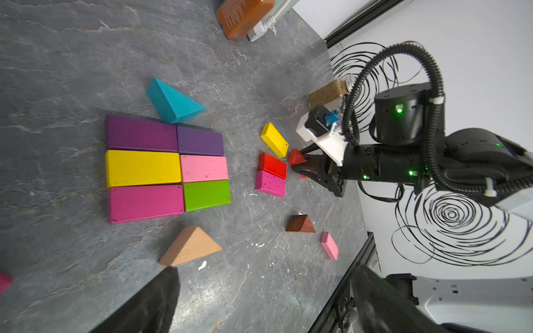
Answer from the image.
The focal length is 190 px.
Prompt: How far in front of the tool tip does the magenta brick located at (269,183) sit along the gripper's pointing direction, ignoring sideways offset?
A. 41.3 centimeters
B. 20.0 centimeters
Response: B

Prompt: The slab located at (135,202) closer than 6 centimeters to the fingertips?
A. Yes
B. No
Response: B

Prompt: Where does the magenta brick located at (269,183) sit laterally compared with the fingertips in cm?
Response: 0.8 centimeters to the right

